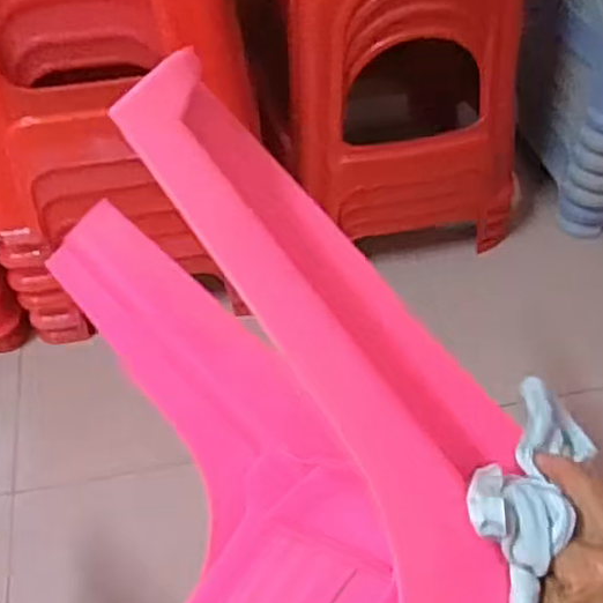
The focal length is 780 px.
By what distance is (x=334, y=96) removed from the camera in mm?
962

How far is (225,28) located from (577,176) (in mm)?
554

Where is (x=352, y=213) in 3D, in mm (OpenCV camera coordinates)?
(70, -119, 1059)

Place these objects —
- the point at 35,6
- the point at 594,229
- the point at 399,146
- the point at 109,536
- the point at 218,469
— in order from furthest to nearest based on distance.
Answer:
the point at 594,229 > the point at 399,146 > the point at 109,536 > the point at 35,6 > the point at 218,469

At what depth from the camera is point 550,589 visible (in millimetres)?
387

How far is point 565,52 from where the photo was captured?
1.10m

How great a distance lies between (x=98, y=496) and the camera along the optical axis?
961mm

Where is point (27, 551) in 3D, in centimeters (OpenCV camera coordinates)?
(-32.8, 29.9, 92.9)

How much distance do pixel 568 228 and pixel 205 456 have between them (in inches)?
30.33

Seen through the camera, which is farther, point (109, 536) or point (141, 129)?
point (109, 536)

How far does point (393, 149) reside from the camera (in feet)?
3.42

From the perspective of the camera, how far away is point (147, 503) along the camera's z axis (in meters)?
0.97

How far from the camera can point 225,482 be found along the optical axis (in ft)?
2.19

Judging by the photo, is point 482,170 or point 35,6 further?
point 482,170

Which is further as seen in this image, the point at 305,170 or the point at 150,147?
the point at 305,170

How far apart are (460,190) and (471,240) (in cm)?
9.5

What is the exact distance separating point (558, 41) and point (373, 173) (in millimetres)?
342

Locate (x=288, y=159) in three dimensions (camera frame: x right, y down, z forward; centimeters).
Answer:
(-1.7, -19.1, 106.9)

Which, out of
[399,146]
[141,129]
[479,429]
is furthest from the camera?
[399,146]

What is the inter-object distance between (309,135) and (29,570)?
0.62 m

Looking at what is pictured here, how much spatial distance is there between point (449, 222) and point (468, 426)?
28.23 inches

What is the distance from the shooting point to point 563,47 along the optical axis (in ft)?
3.62

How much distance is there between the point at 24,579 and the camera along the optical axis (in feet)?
2.99
